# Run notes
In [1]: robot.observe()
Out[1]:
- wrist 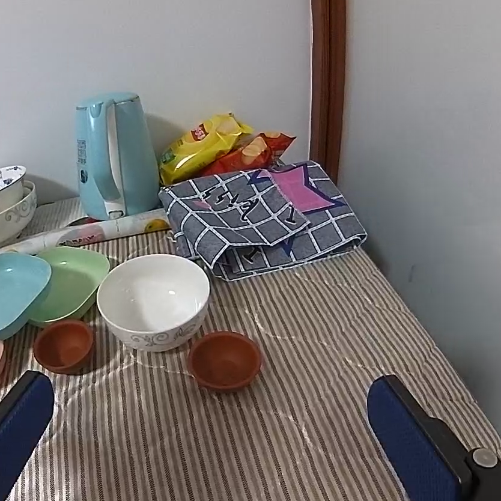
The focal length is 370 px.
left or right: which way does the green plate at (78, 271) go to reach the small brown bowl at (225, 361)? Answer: right
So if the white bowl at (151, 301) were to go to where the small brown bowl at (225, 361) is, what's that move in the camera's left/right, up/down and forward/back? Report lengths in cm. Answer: right by 8.7cm, down by 5.8cm, back by 5.9cm
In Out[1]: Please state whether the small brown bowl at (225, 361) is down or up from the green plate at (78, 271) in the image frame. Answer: down
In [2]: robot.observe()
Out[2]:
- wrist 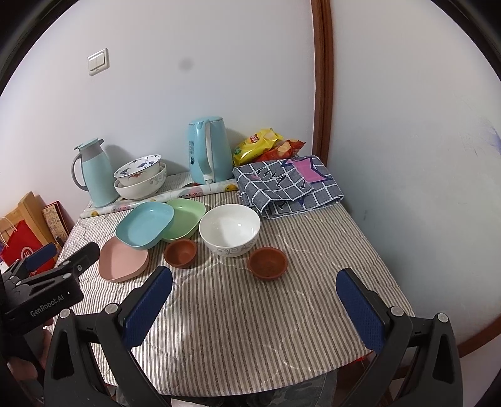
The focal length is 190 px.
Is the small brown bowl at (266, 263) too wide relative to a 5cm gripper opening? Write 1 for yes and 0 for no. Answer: 1
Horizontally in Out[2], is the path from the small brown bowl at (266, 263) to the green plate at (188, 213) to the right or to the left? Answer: left
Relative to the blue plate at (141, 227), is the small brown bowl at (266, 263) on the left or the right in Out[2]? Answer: right
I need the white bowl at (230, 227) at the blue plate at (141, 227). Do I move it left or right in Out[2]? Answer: left
